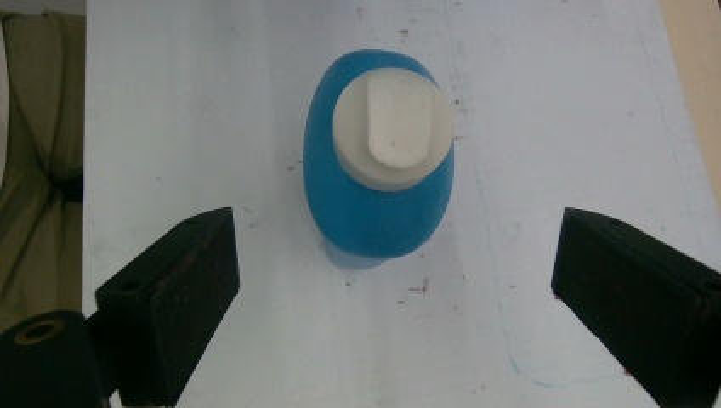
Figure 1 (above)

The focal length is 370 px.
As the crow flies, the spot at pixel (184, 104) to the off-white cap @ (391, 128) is 10.1 in.
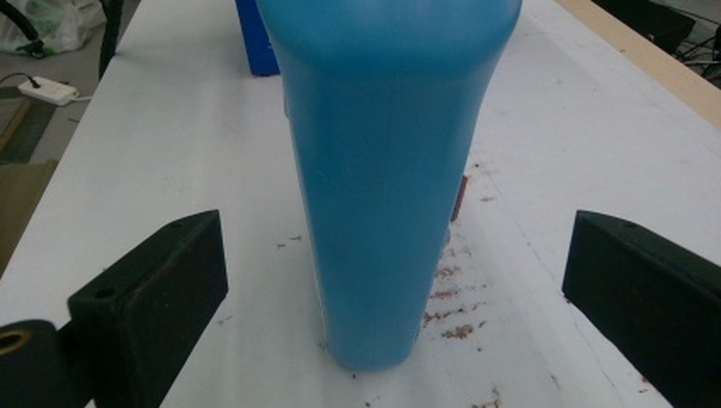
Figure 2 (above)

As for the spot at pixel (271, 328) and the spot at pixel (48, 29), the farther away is the spot at pixel (48, 29).
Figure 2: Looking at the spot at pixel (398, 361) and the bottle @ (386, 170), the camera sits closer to the bottle @ (386, 170).
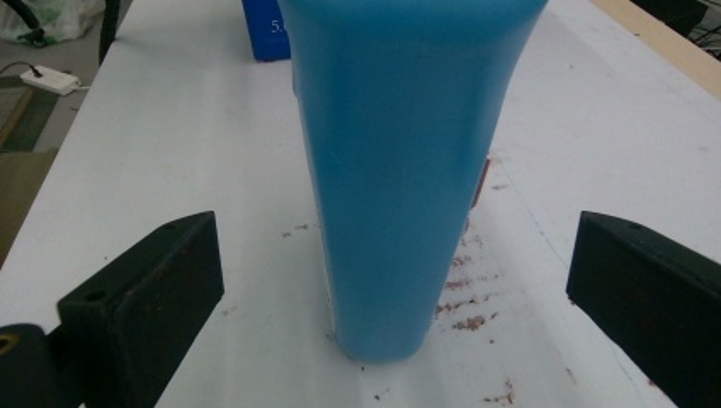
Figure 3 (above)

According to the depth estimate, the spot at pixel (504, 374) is 6.5 in from the camera.
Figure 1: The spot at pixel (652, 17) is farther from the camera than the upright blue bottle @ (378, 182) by 9.4 in.
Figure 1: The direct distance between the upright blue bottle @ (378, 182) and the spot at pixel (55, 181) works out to 18.9 in.
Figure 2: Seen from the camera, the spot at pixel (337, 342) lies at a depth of 5.9 in.
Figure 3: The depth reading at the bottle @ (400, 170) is 2.8 in.
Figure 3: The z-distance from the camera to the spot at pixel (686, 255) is 2.8 in.
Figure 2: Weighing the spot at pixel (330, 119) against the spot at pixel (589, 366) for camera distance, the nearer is the spot at pixel (330, 119).
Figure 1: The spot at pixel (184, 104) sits 11.4 in from the camera.
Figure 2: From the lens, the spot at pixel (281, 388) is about 6.6 in away.
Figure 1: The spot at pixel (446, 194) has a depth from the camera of 4.8 in.
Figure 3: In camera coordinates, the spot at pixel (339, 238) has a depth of 3.7 in.
